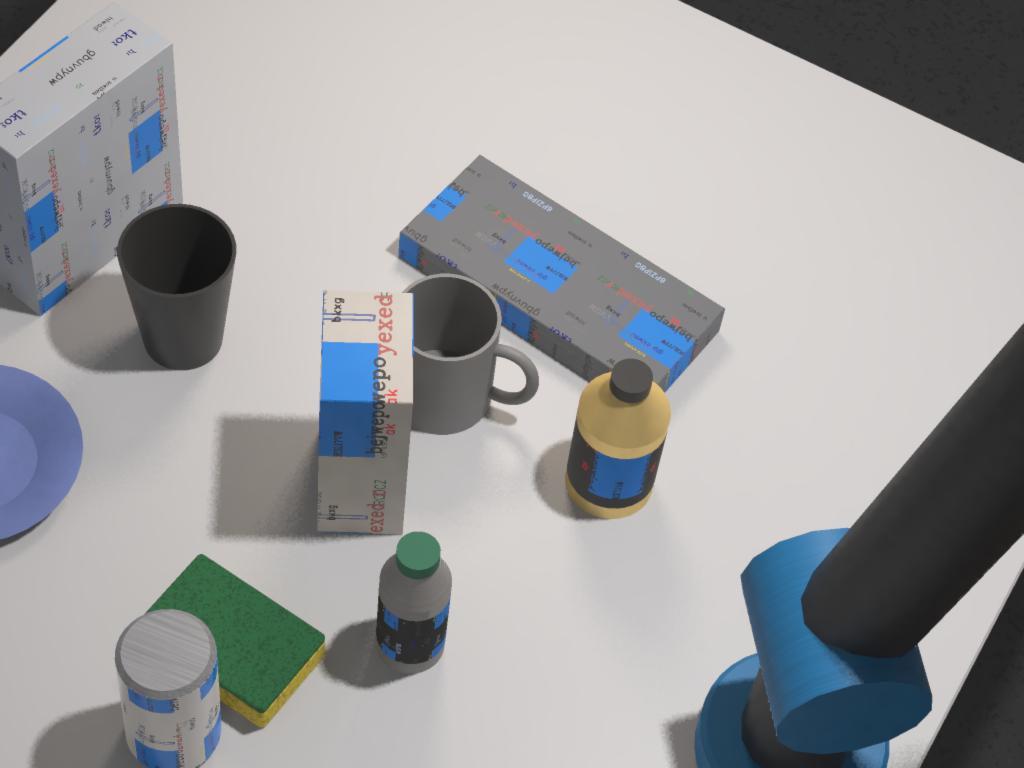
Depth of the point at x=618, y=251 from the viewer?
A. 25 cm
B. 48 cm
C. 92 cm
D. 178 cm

D.

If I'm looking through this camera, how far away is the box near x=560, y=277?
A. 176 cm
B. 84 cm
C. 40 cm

A.

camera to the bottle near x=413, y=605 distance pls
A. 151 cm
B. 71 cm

A.

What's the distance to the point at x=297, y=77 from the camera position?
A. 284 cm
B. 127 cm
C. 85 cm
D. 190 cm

D.

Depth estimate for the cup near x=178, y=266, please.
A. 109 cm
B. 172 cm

B.

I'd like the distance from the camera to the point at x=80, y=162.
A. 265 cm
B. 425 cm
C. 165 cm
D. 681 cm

C.

